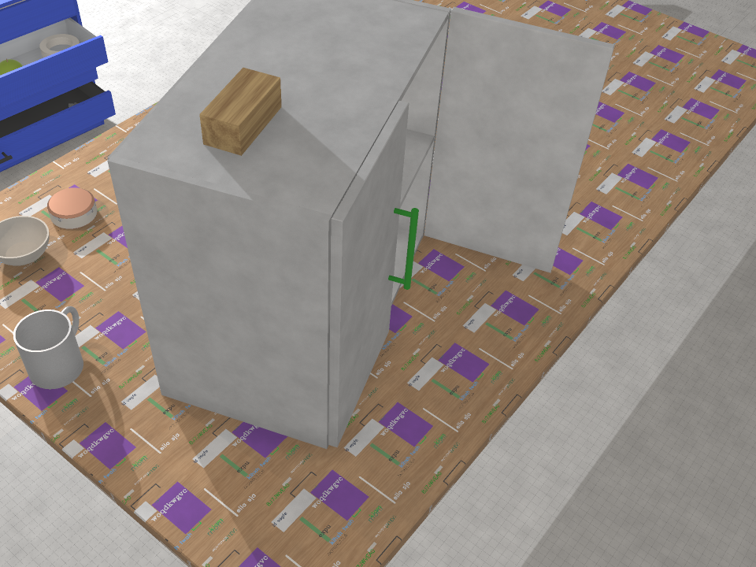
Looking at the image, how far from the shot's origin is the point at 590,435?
2.09m

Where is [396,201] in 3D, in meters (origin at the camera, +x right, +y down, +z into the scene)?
(0.026, -0.116, 1.224)

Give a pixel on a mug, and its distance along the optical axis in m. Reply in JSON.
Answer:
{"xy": [45, 335], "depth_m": 1.380}

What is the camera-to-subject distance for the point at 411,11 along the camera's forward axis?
1284mm

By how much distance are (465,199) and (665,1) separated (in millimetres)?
2498

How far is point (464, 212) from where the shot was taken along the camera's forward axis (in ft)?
5.10

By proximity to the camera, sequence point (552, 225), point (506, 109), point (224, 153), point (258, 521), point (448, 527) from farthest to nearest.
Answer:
point (448, 527), point (552, 225), point (506, 109), point (258, 521), point (224, 153)

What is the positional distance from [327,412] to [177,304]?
0.26 meters

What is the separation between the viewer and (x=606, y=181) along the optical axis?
69.72 inches

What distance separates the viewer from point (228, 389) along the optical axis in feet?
4.20

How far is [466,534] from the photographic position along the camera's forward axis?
1897 mm

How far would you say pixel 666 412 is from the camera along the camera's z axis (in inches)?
84.53

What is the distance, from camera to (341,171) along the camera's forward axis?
3.357 feet

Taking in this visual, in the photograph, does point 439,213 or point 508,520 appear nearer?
point 439,213

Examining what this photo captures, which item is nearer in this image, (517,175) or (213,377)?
(213,377)

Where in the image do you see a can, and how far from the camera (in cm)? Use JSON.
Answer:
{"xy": [72, 208], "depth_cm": 158.9}

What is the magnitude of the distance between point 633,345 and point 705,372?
193 mm

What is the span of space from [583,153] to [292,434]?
0.64m

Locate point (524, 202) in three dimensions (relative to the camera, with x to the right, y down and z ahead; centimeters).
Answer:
(25.3, -14.0, 149.0)
